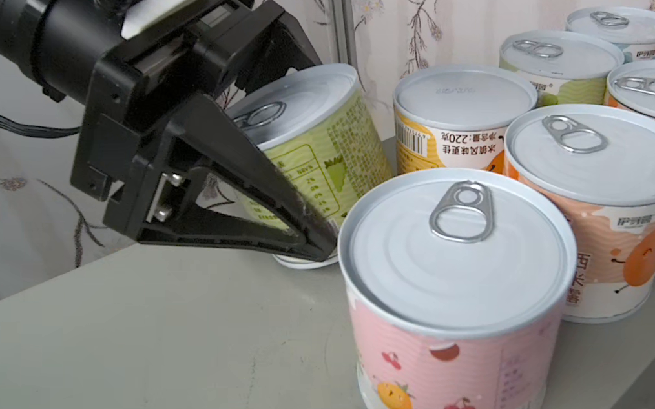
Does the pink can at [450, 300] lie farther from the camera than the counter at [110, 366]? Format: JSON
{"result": false}
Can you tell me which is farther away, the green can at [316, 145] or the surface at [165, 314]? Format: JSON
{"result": "surface at [165, 314]"}
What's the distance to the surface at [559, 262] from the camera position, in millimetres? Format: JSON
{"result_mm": 124}
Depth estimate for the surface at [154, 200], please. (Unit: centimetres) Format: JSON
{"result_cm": 19.0}
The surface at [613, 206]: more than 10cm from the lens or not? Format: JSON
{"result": true}
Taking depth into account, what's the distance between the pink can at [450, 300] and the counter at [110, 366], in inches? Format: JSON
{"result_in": 5.8}
